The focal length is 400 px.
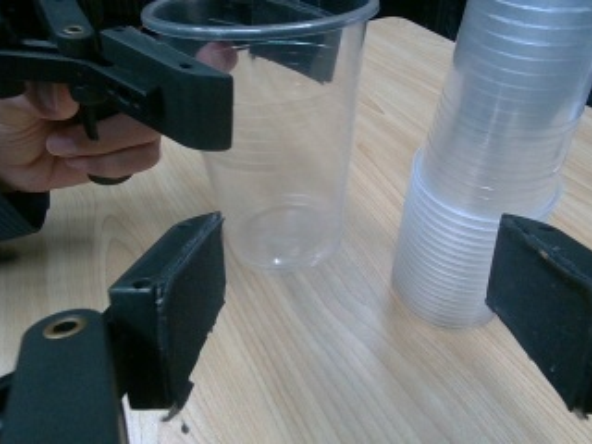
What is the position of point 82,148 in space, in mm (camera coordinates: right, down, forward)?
(-101, -35, 194)

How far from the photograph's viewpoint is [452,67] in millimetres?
164

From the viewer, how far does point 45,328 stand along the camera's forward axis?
0.220 feet

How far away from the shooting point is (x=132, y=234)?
30.7 centimetres

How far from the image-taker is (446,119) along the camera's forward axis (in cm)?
17.2

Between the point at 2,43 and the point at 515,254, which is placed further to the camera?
the point at 2,43

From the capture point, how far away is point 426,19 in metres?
1.403

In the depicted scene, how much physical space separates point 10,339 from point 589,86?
323 millimetres

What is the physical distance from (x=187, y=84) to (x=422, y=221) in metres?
0.138

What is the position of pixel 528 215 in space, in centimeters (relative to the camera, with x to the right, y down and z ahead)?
(10.4, -0.3, 17.4)

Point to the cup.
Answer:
[282, 156]

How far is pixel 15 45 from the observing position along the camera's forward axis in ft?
0.374

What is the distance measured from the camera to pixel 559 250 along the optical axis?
0.076 m

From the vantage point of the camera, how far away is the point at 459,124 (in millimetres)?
165

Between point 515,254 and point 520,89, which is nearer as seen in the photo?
point 515,254

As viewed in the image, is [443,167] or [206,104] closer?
[206,104]

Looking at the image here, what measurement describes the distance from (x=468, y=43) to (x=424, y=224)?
8.6 centimetres

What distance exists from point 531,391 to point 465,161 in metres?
0.134
